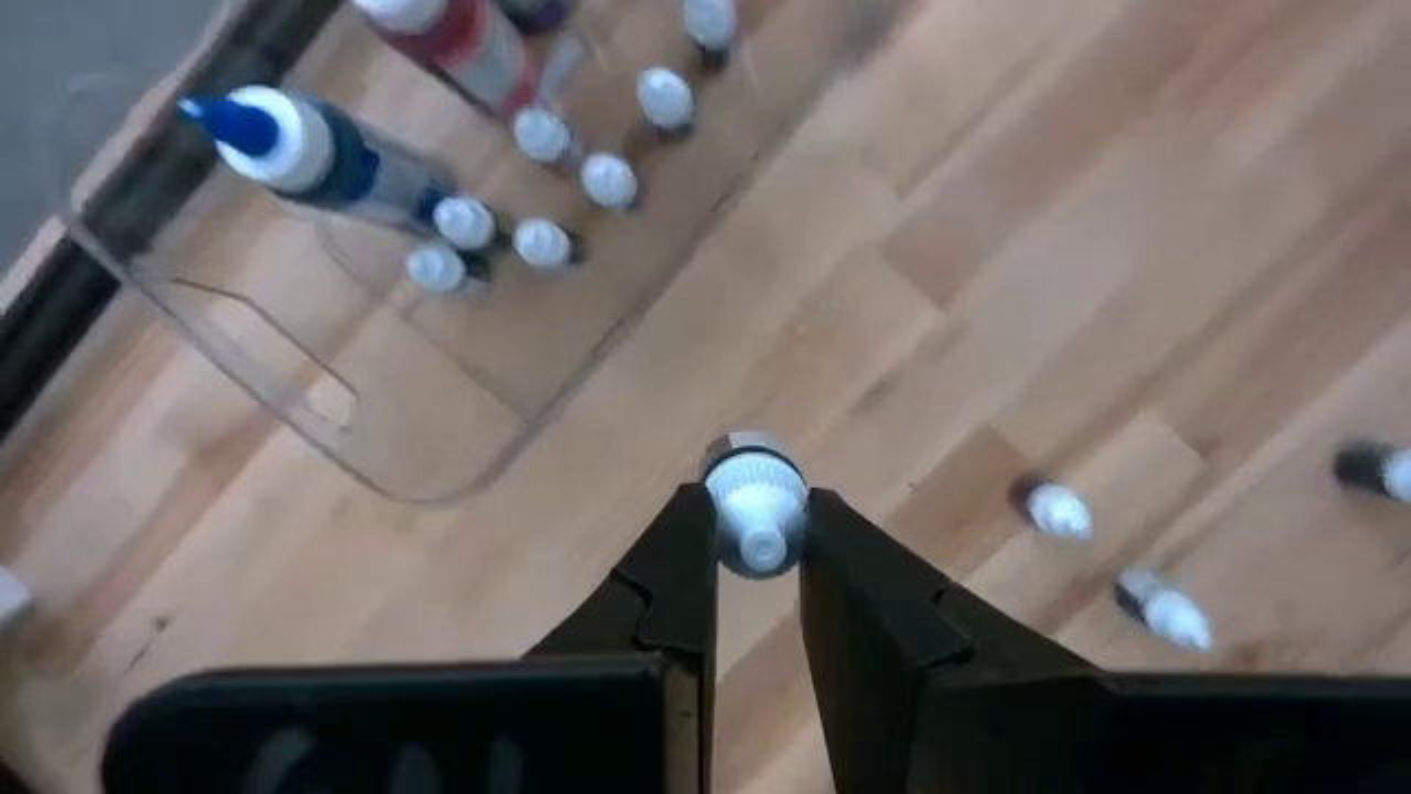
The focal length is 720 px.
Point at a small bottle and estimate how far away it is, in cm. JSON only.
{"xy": [292, 142], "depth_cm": 21.2}
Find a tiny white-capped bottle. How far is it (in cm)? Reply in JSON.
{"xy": [609, 177], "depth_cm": 27.0}
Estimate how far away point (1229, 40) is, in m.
0.278
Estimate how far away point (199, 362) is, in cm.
32.4
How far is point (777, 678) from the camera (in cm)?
31.7
